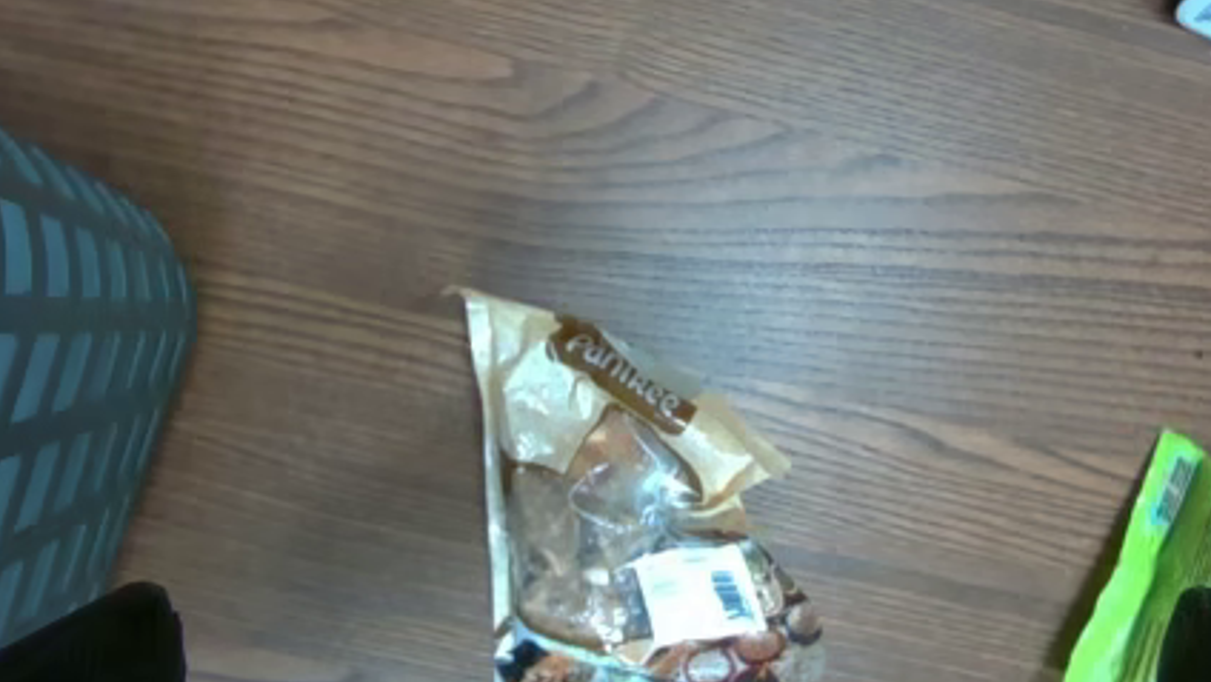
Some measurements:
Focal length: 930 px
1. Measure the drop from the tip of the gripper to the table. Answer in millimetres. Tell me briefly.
I'd estimate 334 millimeters.
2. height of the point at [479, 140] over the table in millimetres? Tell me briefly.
It's 0 millimeters up.
